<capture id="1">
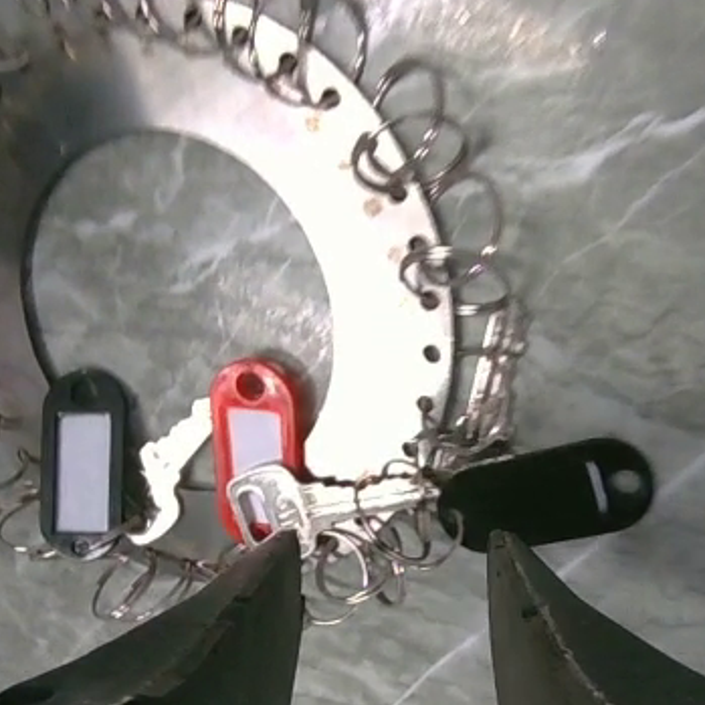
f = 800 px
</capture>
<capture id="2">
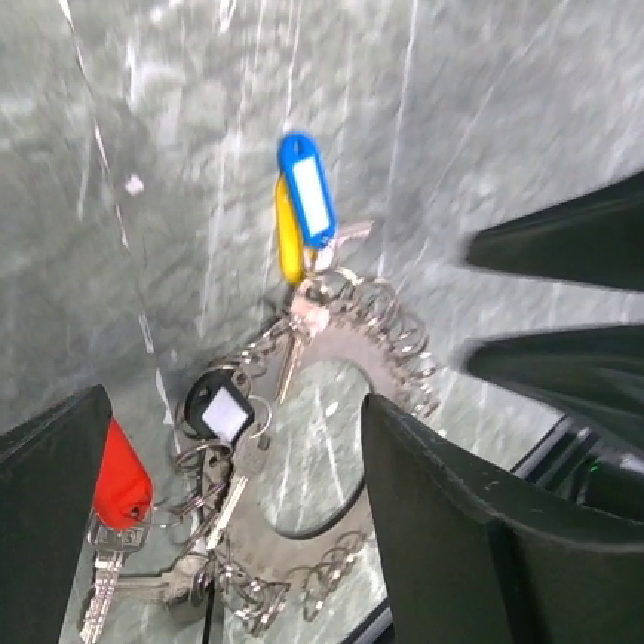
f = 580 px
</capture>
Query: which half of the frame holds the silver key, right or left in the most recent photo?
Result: left
